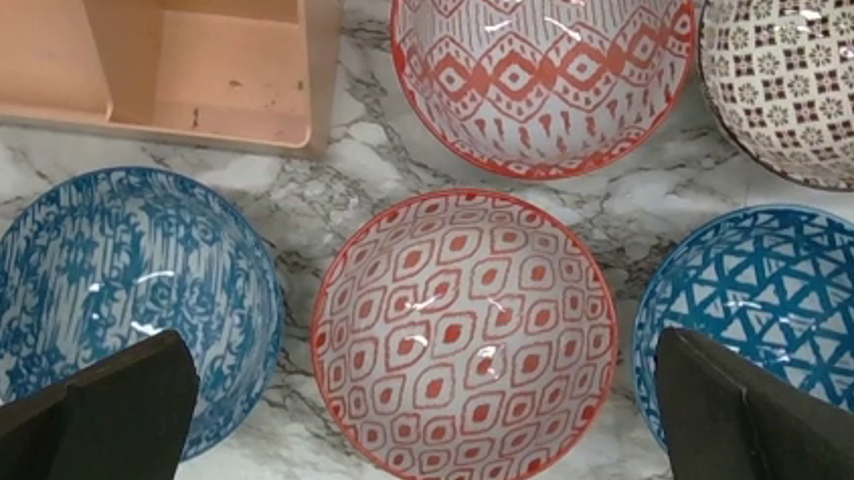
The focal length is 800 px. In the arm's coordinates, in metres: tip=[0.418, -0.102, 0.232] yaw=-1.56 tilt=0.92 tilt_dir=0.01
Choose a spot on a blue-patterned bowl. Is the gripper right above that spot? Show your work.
Blue-patterned bowl: pixel (124, 256)
Spot straight below the gripper: (442, 311)
Offset right in the image ~ -0.139 m
Offset up in the image ~ 0.025 m
Image right, in the arm's axes = (cos(yaw), sin(yaw)) = (cos(-1.56), sin(-1.56)) = (0.011, -1.000)
Image up, in the arm's axes = (-sin(yaw), cos(yaw)) = (1.000, 0.011)
Move = offset right * image right + offset up * image up = -0.139 * (0.011, -1.000) + 0.025 * (1.000, 0.011) = (0.023, 0.139) m
Goal = tip + move = (0.418, -0.102) + (0.023, 0.139) = (0.441, 0.037) m
Length of the move = sqrt(0.023**2 + 0.139**2) = 0.141 m
Lined up (within 0.02 m)? 0.141 >= 0.02, so no
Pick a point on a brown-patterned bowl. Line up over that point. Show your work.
Brown-patterned bowl: pixel (844, 43)
Spot straight below the gripper: (442, 311)
Offset right in the image ~ 0.181 m
Offset up in the image ~ 0.118 m
Image right, in the arm's axes = (cos(yaw), sin(yaw)) = (cos(-1.56), sin(-1.56)) = (0.011, -1.000)
Image up, in the arm's axes = (-sin(yaw), cos(yaw)) = (1.000, 0.011)
Move = offset right * image right + offset up * image up = 0.181 * (0.011, -1.000) + 0.118 * (1.000, 0.011) = (0.120, -0.180) m
Goal = tip + move = (0.418, -0.102) + (0.120, -0.180) = (0.538, -0.282) m
Length of the move = sqrt(0.120**2 + (-0.180)**2) = 0.216 m
Lined up to begin with (within 0.02 m)? 0.216 >= 0.02, so no
